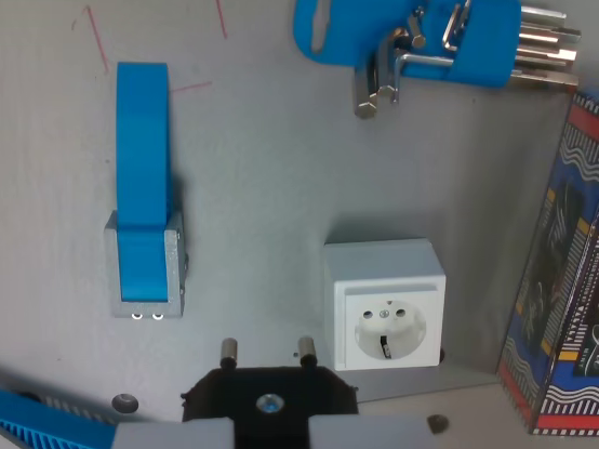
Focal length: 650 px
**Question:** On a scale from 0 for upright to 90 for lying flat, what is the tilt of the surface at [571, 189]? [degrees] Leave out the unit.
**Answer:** 2

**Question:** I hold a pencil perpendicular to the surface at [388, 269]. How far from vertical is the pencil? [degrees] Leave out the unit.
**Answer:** 87

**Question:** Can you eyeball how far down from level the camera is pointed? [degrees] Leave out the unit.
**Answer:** 65

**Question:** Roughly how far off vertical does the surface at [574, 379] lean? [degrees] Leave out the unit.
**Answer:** 85

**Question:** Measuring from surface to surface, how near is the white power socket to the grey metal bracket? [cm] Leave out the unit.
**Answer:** 8

